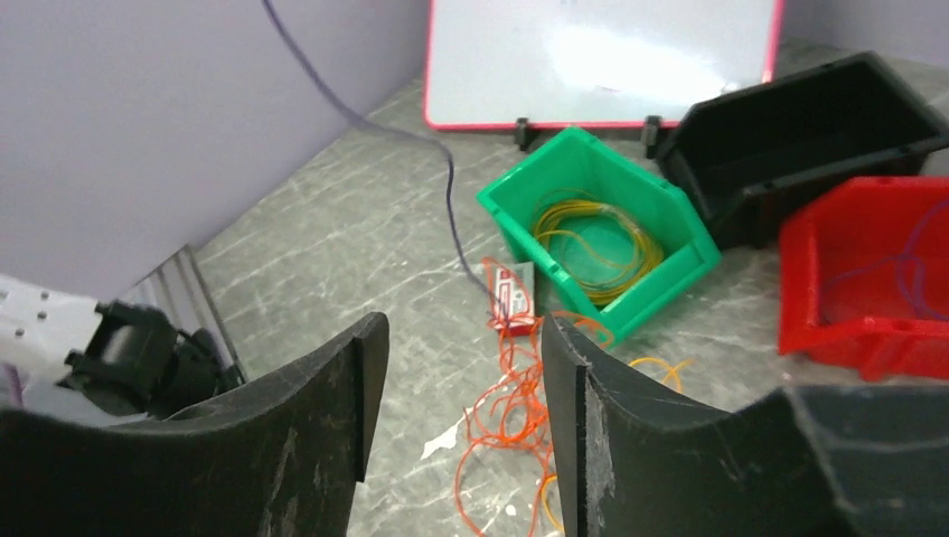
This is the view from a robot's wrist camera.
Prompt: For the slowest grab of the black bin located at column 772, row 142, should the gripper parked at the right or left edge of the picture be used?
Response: left

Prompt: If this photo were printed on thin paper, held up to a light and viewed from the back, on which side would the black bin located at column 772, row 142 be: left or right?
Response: left

